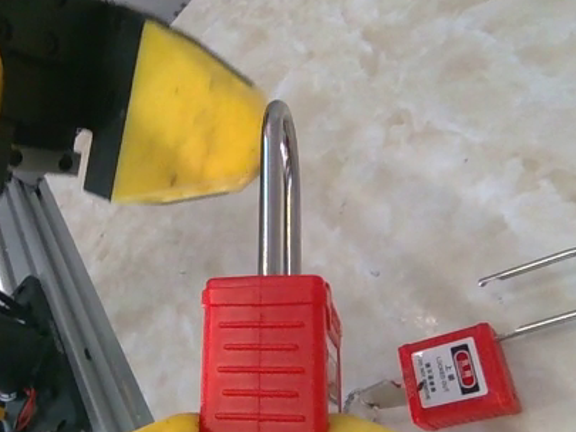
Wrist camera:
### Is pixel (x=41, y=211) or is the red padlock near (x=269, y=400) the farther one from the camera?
Pixel (x=41, y=211)

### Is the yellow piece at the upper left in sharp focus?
No, it looks slightly blurry.

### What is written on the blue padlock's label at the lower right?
The padlock at the lower right is red, not blue, and its white label has small dark print and a red and black emblem.

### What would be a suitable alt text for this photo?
Two red padlocks with metal shackles are seen over a pale mottled surface, with a yellow and black robot part at the upper left.

